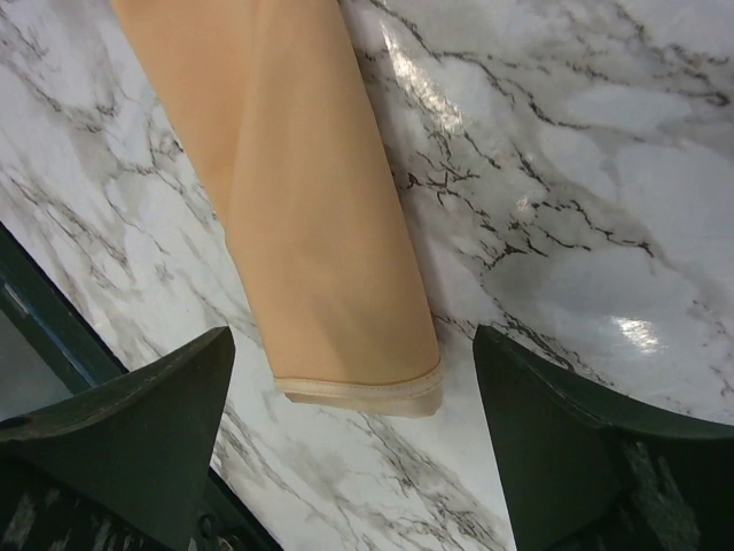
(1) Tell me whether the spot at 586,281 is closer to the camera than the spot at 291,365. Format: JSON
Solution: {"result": true}
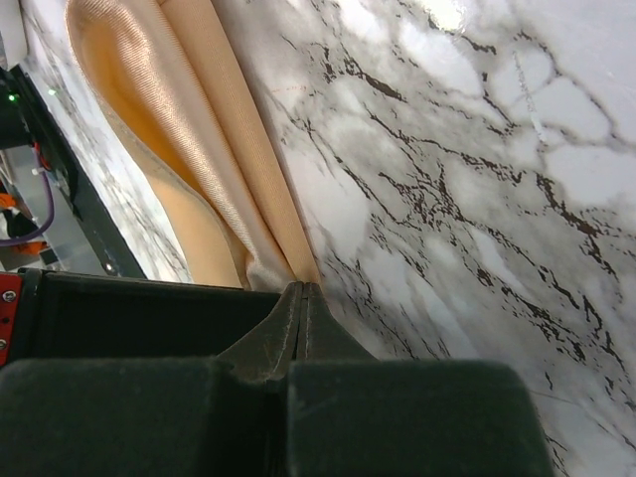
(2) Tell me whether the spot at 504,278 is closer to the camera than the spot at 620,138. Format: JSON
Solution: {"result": false}
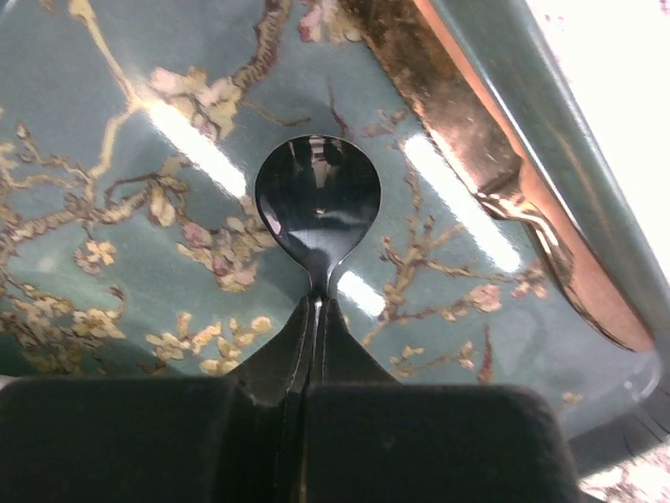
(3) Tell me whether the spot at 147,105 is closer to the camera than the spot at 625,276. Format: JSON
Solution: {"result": true}
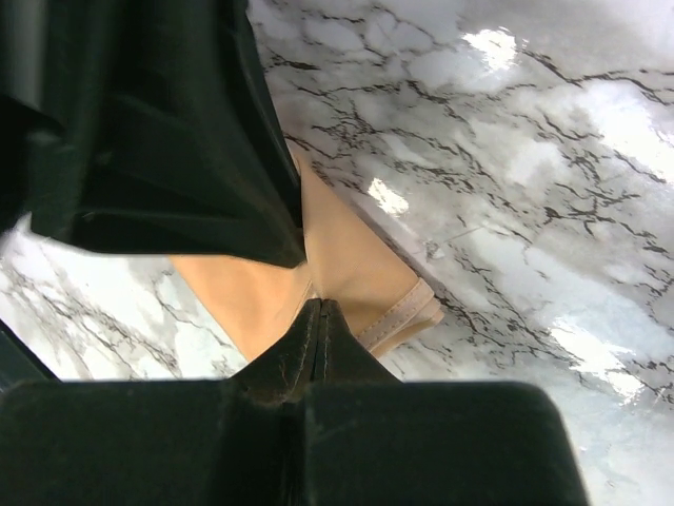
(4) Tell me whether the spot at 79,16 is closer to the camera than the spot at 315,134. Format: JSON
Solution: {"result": true}
